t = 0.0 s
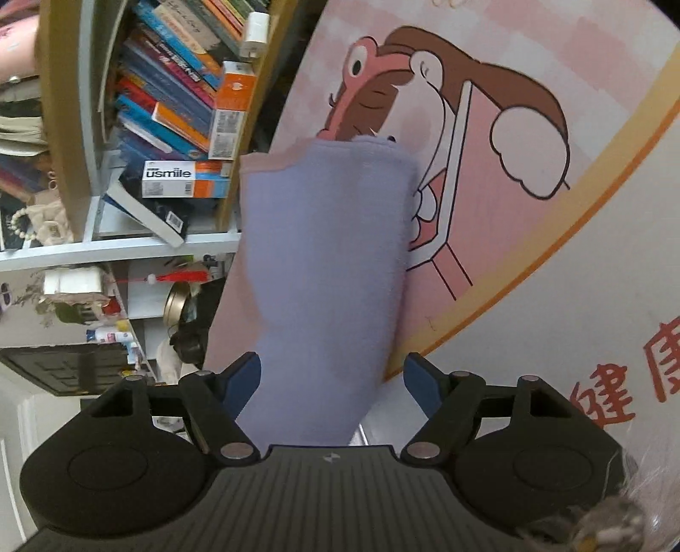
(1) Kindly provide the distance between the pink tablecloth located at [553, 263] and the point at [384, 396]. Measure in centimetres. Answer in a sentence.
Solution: A straight line from the pink tablecloth located at [553, 263] to the point at [384, 396] would be 14.2 centimetres long.
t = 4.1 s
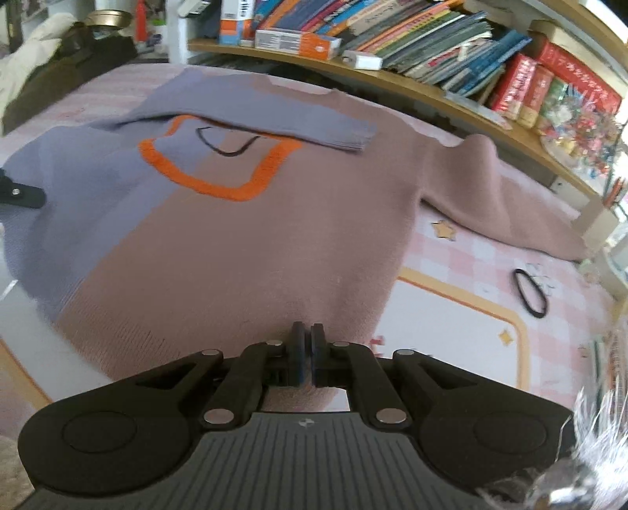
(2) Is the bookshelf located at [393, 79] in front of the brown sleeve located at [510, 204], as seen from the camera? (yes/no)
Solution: No
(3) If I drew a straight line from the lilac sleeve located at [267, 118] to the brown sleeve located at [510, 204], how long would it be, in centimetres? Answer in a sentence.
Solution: The direct distance between the lilac sleeve located at [267, 118] and the brown sleeve located at [510, 204] works out to 30.9 centimetres.
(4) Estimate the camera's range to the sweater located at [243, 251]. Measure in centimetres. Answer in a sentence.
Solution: The sweater located at [243, 251] is at a depth of 18.5 centimetres.
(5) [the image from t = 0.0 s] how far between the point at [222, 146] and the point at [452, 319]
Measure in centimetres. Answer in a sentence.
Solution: A string stretched from the point at [222, 146] to the point at [452, 319] would measure 40.2 centimetres.
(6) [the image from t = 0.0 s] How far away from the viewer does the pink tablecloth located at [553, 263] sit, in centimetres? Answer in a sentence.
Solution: The pink tablecloth located at [553, 263] sits 10.5 centimetres from the camera.
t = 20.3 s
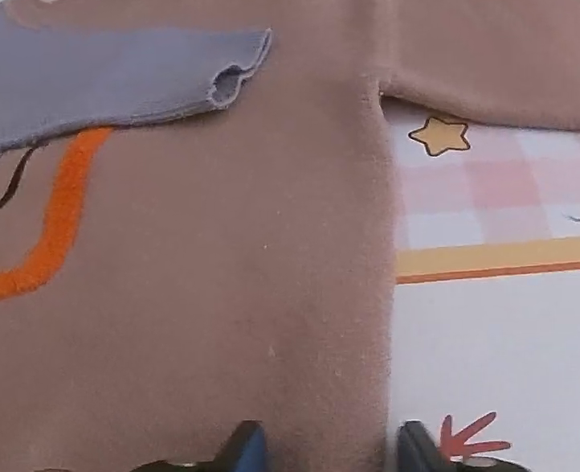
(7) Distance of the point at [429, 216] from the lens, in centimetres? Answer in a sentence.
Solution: In this image, the depth of the point at [429, 216] is roughly 21.8 centimetres.
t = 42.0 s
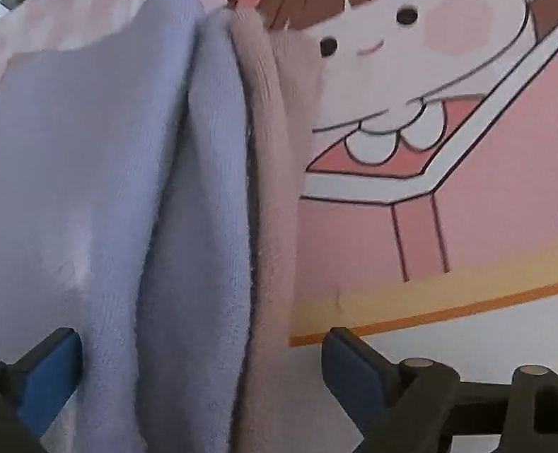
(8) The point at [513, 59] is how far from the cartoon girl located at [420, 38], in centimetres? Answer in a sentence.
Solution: In the real scene, the cartoon girl located at [420, 38] and the point at [513, 59] are separated by 3.9 centimetres, point to point.
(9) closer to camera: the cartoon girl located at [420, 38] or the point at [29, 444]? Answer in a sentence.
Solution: Comparing the cartoon girl located at [420, 38] and the point at [29, 444], the smaller distance from the camera belongs to the point at [29, 444].
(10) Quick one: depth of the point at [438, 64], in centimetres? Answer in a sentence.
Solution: The camera is separated from the point at [438, 64] by 18.4 centimetres.
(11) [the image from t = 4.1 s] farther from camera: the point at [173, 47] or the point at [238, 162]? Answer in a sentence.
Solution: Of the point at [173, 47] and the point at [238, 162], the one sitting further away is the point at [173, 47].
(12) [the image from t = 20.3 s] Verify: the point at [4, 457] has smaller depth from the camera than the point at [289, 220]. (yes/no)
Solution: Yes
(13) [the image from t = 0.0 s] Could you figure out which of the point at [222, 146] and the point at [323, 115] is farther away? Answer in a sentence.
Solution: Of the point at [222, 146] and the point at [323, 115], the one farther from the camera is the point at [222, 146].
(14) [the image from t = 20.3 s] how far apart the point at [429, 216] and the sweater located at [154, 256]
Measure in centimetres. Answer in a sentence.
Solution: Measured in 3D, the distance from the point at [429, 216] to the sweater located at [154, 256] is 10.2 centimetres.
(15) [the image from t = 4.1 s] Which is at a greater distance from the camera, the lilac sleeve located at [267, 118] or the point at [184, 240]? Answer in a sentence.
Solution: Of the lilac sleeve located at [267, 118] and the point at [184, 240], the more distant from the viewpoint is the lilac sleeve located at [267, 118].
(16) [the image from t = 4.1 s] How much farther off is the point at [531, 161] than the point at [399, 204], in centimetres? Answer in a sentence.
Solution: The range offset of the point at [531, 161] beyond the point at [399, 204] is 30.0 centimetres.
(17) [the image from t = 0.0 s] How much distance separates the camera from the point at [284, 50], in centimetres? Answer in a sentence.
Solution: From the look of it, the point at [284, 50] is 45.1 centimetres from the camera.
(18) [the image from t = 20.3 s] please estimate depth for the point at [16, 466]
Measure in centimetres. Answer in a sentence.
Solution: The depth at the point at [16, 466] is 16.9 centimetres.
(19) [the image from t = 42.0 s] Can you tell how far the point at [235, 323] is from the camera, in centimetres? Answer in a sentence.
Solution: From where the picture was taken, the point at [235, 323] is about 15.5 centimetres away.
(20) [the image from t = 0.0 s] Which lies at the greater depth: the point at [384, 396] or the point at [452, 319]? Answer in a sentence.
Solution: In terms of distance to the camera, between the point at [384, 396] and the point at [452, 319] the larger belongs to the point at [384, 396].
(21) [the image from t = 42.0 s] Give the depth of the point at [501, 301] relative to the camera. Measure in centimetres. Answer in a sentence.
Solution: The point at [501, 301] has a depth from the camera of 14.6 centimetres.
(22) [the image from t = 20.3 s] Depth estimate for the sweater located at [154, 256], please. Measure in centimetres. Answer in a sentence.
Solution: The distance from the camera to the sweater located at [154, 256] is 21.7 centimetres.
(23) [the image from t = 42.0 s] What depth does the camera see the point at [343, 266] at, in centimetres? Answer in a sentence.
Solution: Looking through the camera, the point at [343, 266] is about 17.6 centimetres away.
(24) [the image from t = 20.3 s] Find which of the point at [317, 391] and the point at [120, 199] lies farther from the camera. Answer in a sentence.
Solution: Between the point at [317, 391] and the point at [120, 199], the object deeper in the scene is the point at [120, 199].
